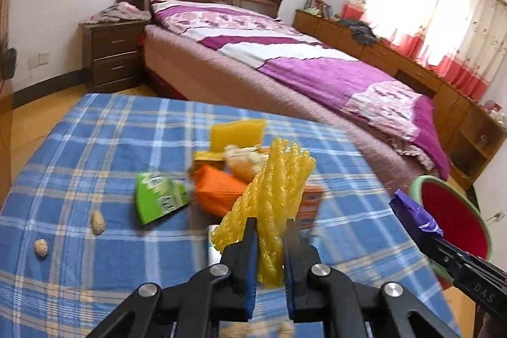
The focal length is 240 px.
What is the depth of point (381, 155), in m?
0.76
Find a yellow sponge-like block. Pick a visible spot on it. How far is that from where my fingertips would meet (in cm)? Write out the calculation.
Where the fingertips would meet: at (272, 226), depth: about 13.1 cm
Yellow sponge-like block: at (241, 133), depth: about 31.2 cm
Forward = object depth - fingertip depth = 31.2 - 13.1 = 18.1 cm
Right of the fingertips: about -4.3 cm
Down from the fingertips: about -7.7 cm
Distance = sqrt(forward^2 + right^2 + down^2) = sqrt(18.1^2 + (-4.3)^2 + (-7.7)^2) = 20.1 cm
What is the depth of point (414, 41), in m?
2.44
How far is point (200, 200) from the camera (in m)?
0.22
